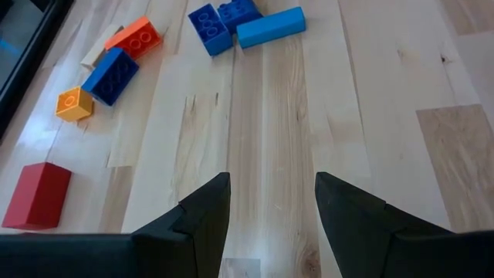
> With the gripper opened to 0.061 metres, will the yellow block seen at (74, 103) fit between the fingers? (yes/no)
Yes
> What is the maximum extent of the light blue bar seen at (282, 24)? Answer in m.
around 0.074 metres
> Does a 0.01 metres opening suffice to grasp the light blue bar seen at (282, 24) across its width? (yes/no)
No
